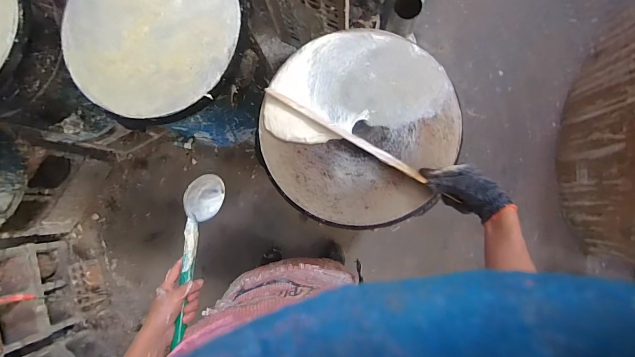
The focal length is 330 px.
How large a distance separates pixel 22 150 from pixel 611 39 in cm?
242.1

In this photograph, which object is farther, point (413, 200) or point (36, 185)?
point (36, 185)

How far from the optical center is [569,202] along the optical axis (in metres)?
1.389

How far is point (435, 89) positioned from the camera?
634 millimetres

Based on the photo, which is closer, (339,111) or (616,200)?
(339,111)

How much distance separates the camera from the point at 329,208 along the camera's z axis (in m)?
0.632

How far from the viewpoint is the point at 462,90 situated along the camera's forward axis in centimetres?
148.3

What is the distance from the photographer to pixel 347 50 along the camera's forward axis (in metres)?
0.660

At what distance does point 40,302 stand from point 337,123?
5.164 feet

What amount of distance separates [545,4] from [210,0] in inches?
63.77

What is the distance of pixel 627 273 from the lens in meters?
1.374

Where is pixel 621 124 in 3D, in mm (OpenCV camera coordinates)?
(1047, -186, 1144)

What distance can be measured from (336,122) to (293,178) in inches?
5.39

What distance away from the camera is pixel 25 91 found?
2.630 feet

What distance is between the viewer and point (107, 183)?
158.2 cm

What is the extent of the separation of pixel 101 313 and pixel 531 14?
2458 mm

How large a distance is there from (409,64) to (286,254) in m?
1.078

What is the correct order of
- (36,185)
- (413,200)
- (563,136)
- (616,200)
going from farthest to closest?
(563,136)
(36,185)
(616,200)
(413,200)

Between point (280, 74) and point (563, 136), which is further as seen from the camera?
point (563, 136)

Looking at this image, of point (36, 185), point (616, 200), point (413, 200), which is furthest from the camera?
point (36, 185)

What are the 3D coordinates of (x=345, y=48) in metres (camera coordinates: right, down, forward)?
(0.055, -0.259, 0.662)

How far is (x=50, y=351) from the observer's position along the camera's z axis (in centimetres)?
131.1

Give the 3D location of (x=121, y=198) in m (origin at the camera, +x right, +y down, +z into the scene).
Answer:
(-0.926, 0.096, 1.571)
